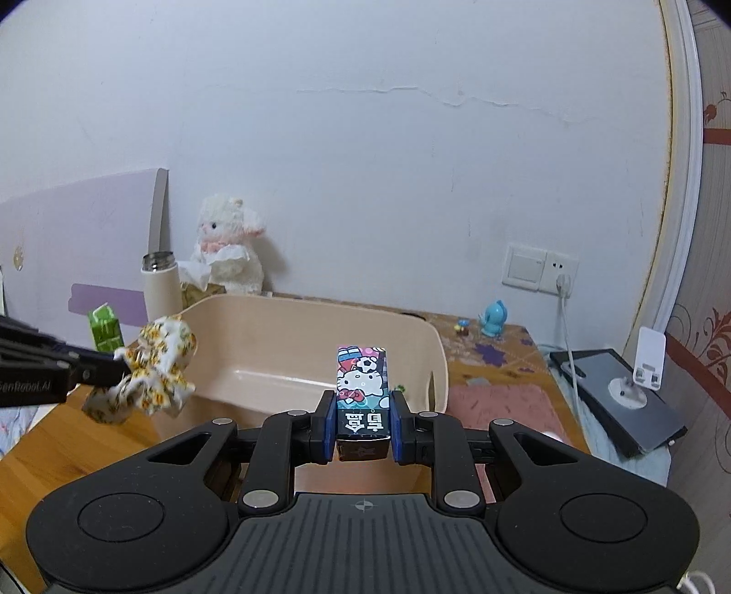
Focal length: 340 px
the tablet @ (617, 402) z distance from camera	522 mm
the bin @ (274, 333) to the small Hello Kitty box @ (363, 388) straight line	326 mm
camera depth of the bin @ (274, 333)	440 mm
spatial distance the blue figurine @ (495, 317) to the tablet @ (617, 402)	305 mm
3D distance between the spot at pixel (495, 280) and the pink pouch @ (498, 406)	393 mm
